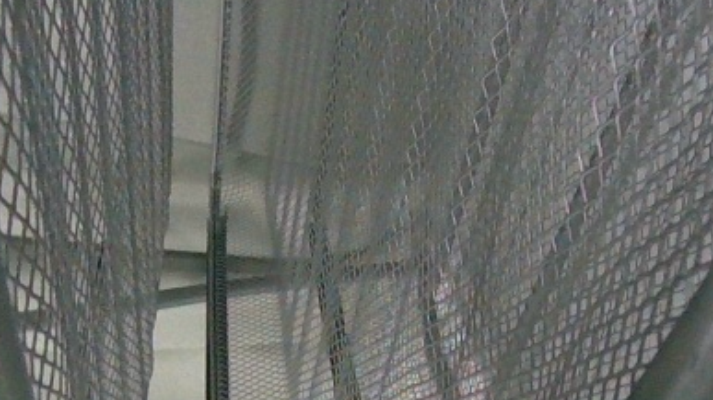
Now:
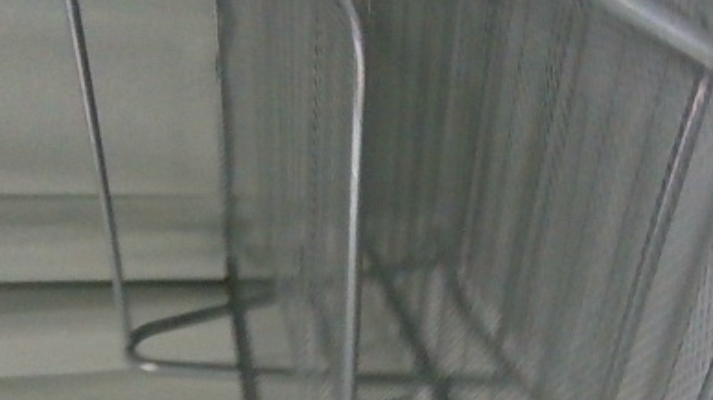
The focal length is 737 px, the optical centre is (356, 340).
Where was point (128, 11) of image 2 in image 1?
out of view
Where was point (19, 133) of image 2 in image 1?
out of view
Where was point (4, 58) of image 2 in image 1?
out of view
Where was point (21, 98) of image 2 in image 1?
out of view
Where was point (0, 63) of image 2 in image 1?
out of view
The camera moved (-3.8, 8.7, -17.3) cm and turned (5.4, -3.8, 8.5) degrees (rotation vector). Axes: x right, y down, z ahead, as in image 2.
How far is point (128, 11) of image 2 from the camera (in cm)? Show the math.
In image 1: out of view, so can't triangulate
Depth by eye ≈ 47.2 cm
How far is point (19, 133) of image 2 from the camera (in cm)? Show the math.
In image 1: out of view, so can't triangulate
Depth by eye ≈ 49.9 cm
